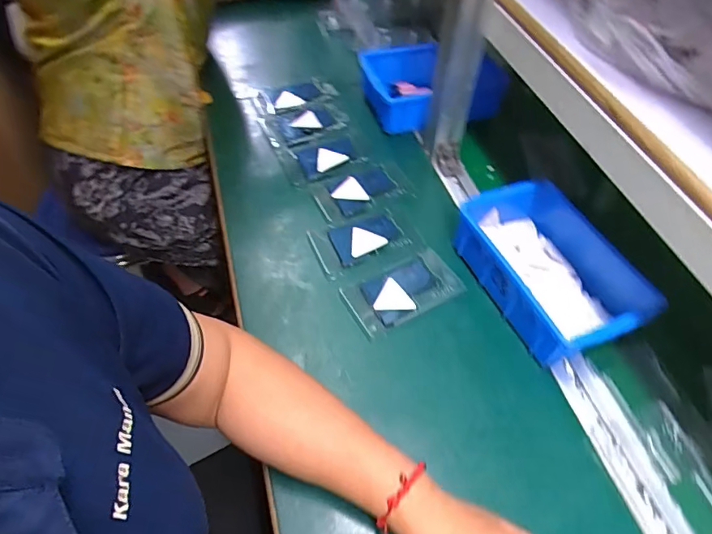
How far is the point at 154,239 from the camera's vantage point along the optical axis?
840 millimetres

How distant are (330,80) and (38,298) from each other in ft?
2.359

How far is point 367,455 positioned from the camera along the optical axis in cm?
39.1

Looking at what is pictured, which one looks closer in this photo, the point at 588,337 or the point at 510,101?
the point at 588,337

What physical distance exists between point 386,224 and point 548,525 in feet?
1.185

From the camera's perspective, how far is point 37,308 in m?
0.243

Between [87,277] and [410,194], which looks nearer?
[87,277]

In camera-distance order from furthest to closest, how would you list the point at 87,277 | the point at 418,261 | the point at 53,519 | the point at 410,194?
the point at 410,194, the point at 418,261, the point at 87,277, the point at 53,519

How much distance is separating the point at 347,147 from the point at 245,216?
0.174m

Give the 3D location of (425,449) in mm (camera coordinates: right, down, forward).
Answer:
(66, 172, 461)

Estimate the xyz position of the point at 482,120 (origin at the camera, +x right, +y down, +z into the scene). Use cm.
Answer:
(19.1, -22.0, 73.3)

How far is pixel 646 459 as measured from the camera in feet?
1.472

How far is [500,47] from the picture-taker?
1.834 ft

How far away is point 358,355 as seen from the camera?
1.667ft

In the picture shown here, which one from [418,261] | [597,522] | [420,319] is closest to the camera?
[597,522]

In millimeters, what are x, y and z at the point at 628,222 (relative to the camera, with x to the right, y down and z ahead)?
(442, -72, 789)

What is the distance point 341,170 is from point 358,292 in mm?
204

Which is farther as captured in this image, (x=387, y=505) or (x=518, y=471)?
(x=518, y=471)

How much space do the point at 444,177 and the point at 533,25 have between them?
235 millimetres

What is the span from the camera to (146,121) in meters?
0.755

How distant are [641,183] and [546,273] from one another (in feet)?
1.061

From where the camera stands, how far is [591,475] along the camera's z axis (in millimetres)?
441

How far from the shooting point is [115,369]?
0.937ft
